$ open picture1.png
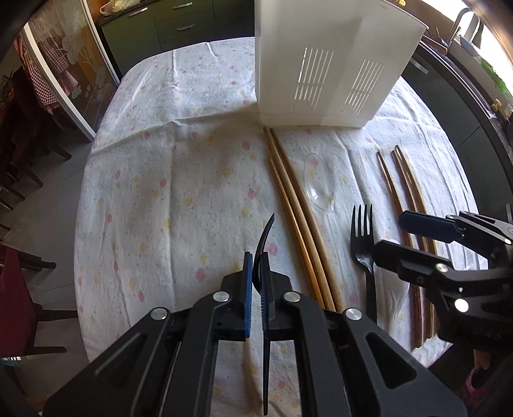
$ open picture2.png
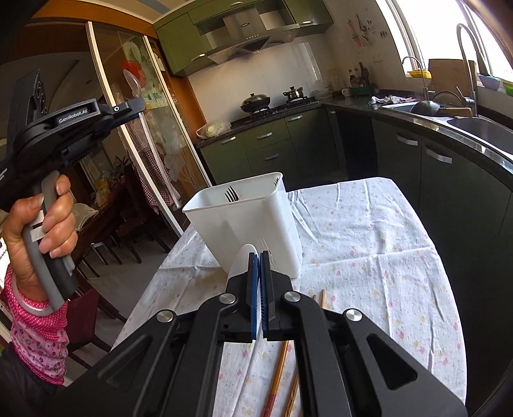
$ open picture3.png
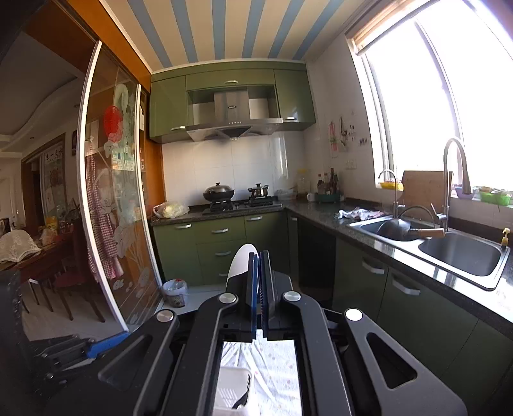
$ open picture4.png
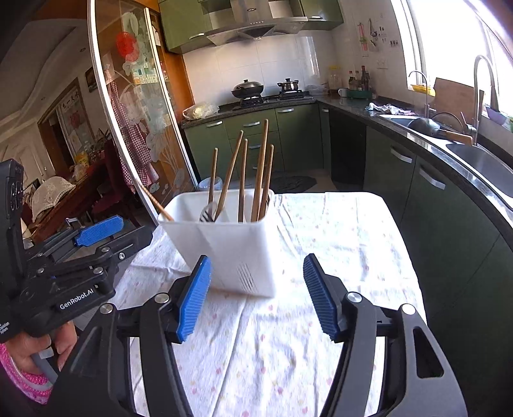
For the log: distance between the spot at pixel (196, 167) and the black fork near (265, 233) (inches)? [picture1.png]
Roughly 3.5 inches
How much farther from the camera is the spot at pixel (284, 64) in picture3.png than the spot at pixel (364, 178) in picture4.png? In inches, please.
30.1 inches
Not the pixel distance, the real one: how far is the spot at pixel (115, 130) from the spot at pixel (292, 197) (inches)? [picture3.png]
Roughly 75.3 inches
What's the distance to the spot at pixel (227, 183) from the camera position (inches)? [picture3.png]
Roughly 88.7 inches
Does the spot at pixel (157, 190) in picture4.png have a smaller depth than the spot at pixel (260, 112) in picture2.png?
Yes
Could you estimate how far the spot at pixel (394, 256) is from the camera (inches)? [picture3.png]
Roughly 20.8 inches
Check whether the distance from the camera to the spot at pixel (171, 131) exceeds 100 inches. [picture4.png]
No
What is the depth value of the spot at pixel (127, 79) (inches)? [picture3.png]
Roughly 44.9 inches
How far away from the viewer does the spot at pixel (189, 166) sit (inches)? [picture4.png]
Roughly 72.2 inches
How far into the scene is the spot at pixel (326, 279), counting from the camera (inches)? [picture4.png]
Roughly 3.6 inches
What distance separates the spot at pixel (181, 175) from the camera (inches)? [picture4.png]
Roughly 65.8 inches
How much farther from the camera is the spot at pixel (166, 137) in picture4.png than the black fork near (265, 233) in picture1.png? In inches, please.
51.1 inches
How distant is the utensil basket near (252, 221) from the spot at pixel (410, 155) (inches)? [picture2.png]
Roughly 28.5 inches
